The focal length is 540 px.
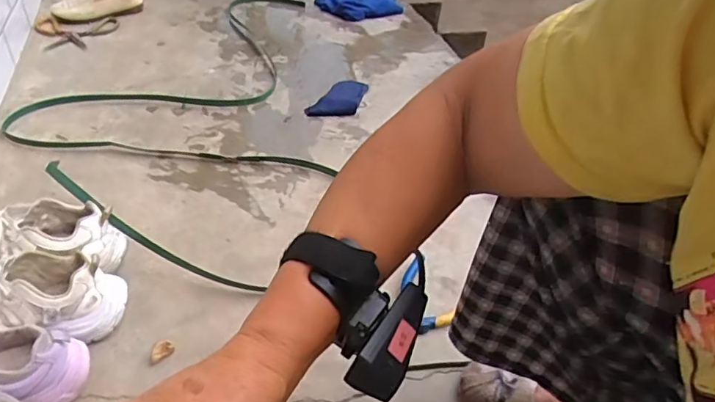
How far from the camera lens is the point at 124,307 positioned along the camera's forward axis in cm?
64.8

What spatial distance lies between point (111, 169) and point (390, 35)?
2.556 ft

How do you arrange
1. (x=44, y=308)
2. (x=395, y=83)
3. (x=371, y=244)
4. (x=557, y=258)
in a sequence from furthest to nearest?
(x=395, y=83) → (x=44, y=308) → (x=557, y=258) → (x=371, y=244)

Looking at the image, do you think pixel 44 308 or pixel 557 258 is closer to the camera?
pixel 557 258

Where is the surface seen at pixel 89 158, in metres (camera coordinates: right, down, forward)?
(-0.460, -0.072, 0.882)

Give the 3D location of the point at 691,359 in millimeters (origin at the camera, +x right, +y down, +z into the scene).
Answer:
(179, 85, 314)

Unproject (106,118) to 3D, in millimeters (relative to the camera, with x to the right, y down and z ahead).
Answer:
(-483, -158, 989)

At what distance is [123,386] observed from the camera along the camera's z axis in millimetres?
604

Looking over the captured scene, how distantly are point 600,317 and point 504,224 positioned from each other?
10.2 cm

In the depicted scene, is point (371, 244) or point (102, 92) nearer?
point (371, 244)

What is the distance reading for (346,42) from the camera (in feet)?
4.342

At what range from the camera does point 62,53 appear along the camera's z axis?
1151 mm

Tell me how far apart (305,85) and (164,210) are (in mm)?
444

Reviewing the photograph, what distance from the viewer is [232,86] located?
3.656 ft

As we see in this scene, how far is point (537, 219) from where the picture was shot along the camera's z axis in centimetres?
39.3

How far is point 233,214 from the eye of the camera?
83.5 centimetres

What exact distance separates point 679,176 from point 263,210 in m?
0.665

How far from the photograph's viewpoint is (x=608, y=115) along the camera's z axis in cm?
26.2

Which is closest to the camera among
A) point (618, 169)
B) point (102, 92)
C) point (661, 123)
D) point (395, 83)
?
point (661, 123)

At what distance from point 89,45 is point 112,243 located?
725 mm

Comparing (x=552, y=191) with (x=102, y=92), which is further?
(x=102, y=92)

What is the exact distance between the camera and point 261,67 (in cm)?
118.2

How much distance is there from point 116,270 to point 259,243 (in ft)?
0.670
